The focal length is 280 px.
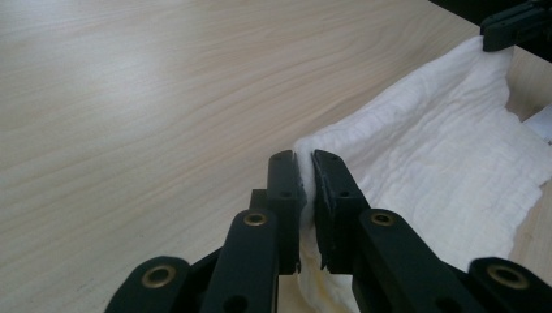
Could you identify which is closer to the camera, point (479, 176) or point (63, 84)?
point (63, 84)

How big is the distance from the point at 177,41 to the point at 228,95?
0.082 m

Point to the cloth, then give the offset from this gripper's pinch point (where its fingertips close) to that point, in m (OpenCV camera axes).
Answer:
(444, 162), offset (0.119, -0.003, 0.101)

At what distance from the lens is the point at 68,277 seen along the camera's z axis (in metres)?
0.120

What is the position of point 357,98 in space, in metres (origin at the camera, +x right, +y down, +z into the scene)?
(0.073, -0.052, 0.253)

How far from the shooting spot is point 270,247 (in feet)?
0.200

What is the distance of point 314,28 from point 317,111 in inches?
5.89

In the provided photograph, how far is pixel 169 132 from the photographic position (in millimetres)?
182

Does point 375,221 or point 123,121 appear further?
point 123,121

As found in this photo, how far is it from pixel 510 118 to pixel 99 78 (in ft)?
1.173

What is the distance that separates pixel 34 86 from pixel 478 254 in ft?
0.980

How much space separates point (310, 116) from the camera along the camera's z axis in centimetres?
22.3

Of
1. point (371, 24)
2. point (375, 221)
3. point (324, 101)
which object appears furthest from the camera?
point (371, 24)

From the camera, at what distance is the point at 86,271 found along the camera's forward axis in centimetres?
12.2

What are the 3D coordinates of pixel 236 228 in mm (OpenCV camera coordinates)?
(-9, 17, 67)

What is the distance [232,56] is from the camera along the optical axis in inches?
9.94

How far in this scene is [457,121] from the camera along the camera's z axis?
238 mm

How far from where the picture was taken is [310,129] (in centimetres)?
21.4
